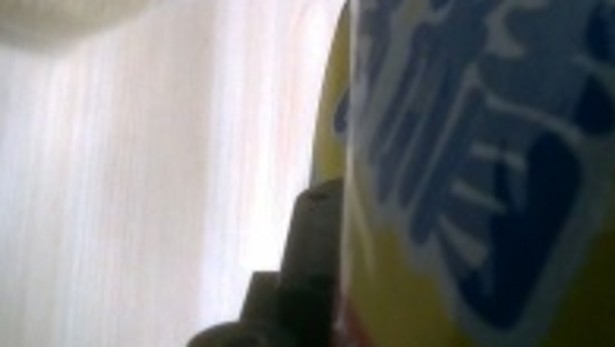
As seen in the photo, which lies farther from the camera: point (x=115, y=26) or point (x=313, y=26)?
Point (x=313, y=26) is farther.
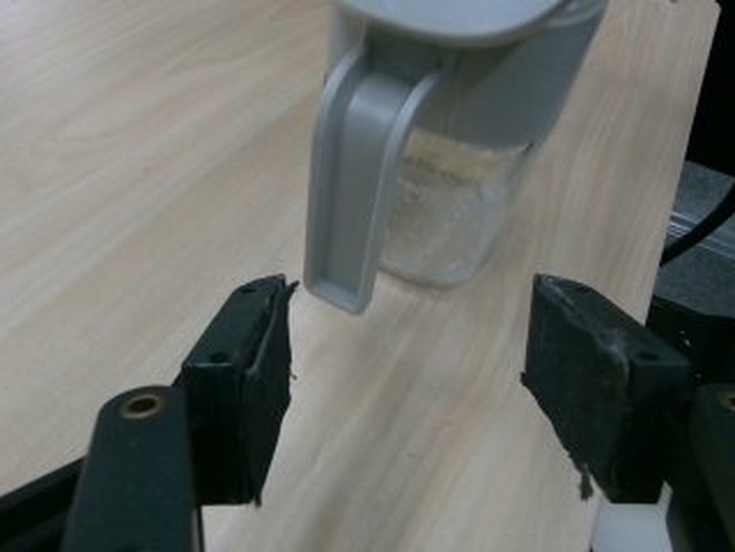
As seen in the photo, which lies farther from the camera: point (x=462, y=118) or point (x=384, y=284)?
Point (x=384, y=284) is farther.
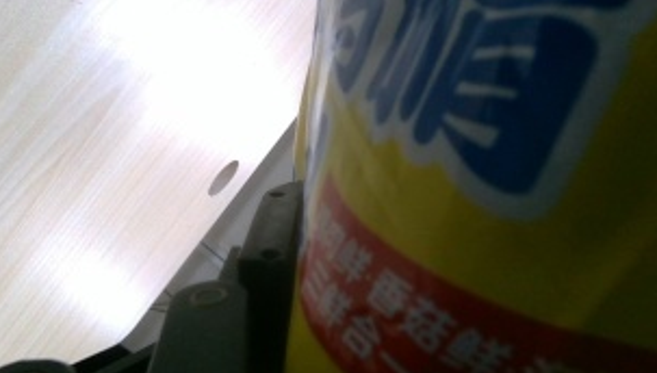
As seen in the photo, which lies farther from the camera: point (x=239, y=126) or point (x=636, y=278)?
Point (x=239, y=126) is farther.
